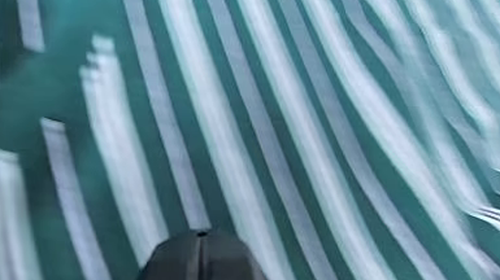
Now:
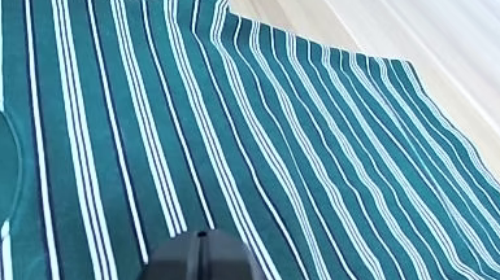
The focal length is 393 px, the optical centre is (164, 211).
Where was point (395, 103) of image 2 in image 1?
out of view
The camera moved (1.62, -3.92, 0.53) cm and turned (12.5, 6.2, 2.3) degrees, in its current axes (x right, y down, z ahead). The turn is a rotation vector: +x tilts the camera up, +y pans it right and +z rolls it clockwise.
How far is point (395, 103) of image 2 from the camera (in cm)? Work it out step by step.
Match in image 1: out of view, so can't triangulate
Depth ~ 33.3 cm
